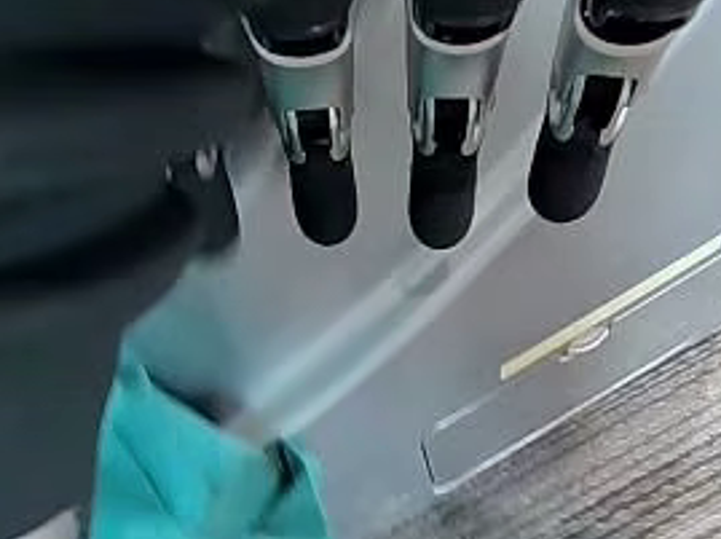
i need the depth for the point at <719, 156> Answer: 231 millimetres
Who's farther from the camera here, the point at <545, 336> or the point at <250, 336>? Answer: The point at <545, 336>
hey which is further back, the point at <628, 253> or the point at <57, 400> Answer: The point at <628, 253>
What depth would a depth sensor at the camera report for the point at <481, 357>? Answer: 252 millimetres
